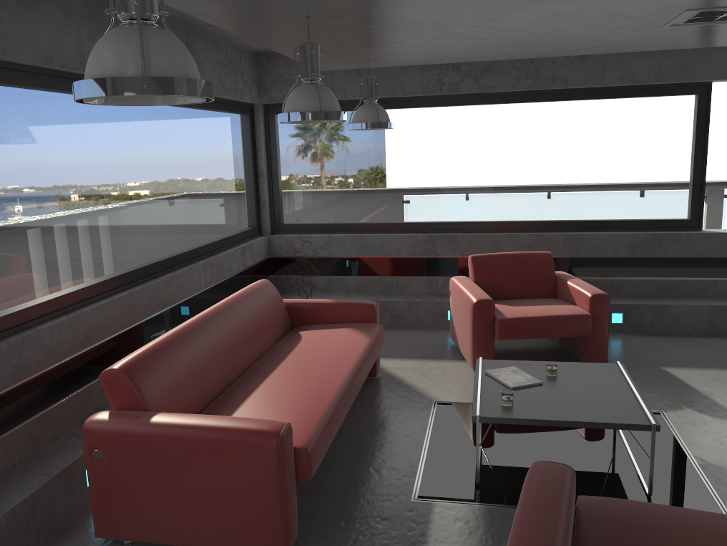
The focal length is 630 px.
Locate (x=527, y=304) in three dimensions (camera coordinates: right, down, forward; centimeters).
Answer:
(146, 28, 569)

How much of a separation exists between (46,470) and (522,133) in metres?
5.47

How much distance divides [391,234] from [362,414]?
2.88 m

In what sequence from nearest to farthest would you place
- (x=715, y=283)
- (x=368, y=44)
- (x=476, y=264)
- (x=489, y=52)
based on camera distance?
(x=368, y=44), (x=489, y=52), (x=476, y=264), (x=715, y=283)

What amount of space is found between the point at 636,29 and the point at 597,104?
8.05 feet

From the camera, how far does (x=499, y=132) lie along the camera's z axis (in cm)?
686

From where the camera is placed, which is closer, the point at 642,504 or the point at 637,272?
the point at 642,504

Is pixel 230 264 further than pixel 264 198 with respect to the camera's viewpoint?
No

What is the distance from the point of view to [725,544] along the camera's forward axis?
2.22 m

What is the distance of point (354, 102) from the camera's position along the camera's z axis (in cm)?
705

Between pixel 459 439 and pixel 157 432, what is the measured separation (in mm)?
2065

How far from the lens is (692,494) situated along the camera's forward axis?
11.5 feet

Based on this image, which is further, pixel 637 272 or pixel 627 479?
pixel 637 272

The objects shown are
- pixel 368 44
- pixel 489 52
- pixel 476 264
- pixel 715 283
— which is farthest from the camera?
pixel 715 283

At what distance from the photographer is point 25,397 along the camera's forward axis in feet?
11.6

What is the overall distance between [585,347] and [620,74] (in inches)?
112

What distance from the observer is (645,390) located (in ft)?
16.3

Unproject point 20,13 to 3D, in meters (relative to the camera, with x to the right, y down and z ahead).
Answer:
(-1.89, -1.43, 3.50)

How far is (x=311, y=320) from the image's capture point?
5.33 metres

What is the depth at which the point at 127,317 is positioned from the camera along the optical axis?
4545 millimetres

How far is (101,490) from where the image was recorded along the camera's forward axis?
3.13 meters

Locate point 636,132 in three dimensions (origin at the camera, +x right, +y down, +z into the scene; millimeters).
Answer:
(2837, -1454, 6598)

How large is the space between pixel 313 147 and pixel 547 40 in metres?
3.32
